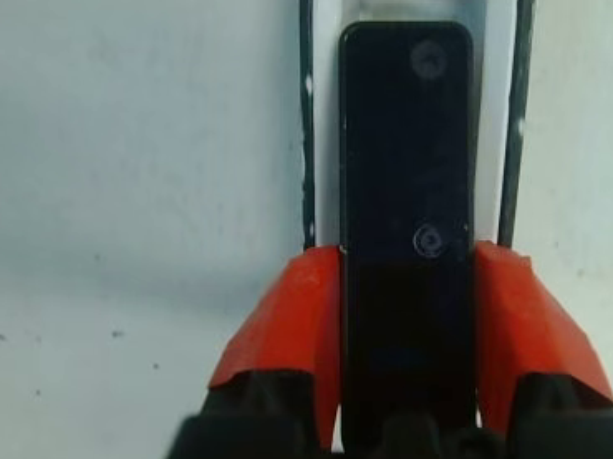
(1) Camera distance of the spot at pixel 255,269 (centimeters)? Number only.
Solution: 15.0
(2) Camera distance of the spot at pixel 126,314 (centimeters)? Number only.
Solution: 16.1
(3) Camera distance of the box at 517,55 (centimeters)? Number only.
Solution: 10.8
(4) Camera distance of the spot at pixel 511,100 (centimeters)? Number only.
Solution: 10.8
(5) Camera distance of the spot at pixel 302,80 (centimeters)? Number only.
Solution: 11.8
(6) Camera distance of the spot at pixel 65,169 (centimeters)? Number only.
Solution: 15.9
